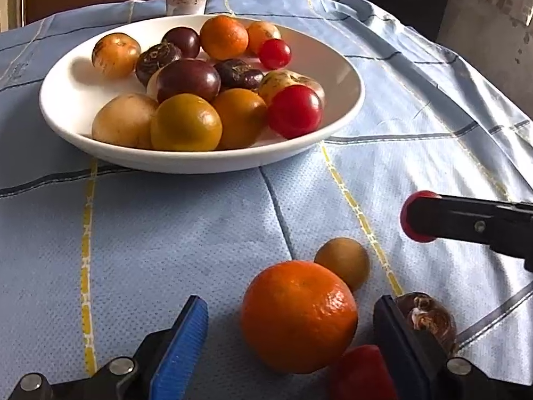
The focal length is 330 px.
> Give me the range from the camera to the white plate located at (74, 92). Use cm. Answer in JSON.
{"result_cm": 20.4}
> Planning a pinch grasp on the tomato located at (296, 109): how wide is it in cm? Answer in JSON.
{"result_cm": 3.0}
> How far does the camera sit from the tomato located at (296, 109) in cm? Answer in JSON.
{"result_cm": 17.3}
